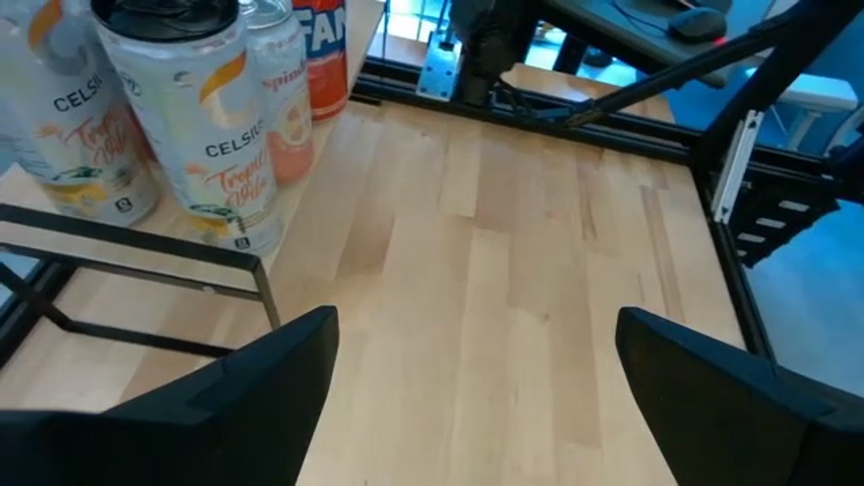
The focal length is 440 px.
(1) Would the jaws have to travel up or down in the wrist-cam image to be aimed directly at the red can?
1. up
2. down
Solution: 1. up
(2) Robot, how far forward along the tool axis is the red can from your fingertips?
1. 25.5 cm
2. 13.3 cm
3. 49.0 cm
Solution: 1. 25.5 cm
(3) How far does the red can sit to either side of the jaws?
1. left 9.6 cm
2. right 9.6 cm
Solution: 1. left 9.6 cm
